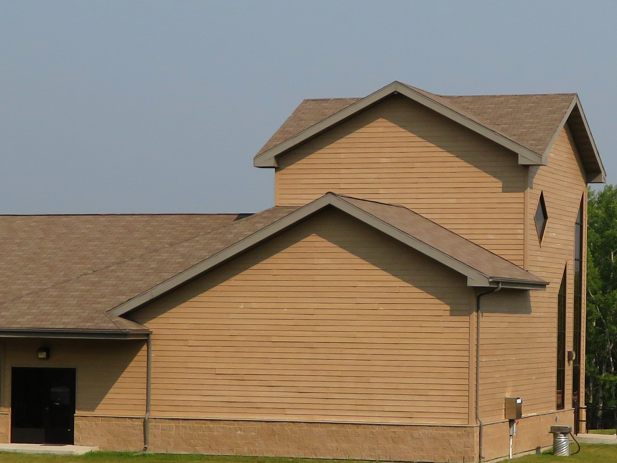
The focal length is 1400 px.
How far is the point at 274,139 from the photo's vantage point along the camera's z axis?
38.0 metres

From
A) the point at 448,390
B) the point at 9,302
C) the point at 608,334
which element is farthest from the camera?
the point at 608,334

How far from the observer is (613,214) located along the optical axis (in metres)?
75.9

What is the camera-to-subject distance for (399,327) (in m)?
31.1

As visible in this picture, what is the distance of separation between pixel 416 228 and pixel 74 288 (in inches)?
367

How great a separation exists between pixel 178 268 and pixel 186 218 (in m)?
5.80

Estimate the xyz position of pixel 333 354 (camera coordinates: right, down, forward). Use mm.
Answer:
(579, 2775, 31557)

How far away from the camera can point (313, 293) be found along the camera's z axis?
3181cm

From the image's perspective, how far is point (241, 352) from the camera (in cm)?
3238

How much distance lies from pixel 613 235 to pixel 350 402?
4606cm

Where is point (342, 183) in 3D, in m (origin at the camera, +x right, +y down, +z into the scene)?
(0.91, -1.26, 36.91)

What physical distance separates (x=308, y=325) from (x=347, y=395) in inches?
71.7

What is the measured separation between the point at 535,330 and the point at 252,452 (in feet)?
26.8

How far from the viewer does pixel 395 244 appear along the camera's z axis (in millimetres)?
31208

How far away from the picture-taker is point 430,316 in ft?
101

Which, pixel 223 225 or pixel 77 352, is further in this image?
pixel 223 225

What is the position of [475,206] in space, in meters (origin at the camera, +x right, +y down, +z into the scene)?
(4.20, -0.64, 35.16)

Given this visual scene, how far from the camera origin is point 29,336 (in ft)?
111

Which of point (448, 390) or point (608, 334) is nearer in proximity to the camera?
point (448, 390)

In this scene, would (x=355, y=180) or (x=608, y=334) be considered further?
(x=608, y=334)

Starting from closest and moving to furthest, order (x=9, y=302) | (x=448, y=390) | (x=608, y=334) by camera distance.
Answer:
(x=448, y=390), (x=9, y=302), (x=608, y=334)

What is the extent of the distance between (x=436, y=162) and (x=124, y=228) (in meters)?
11.9

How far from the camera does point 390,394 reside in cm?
3115
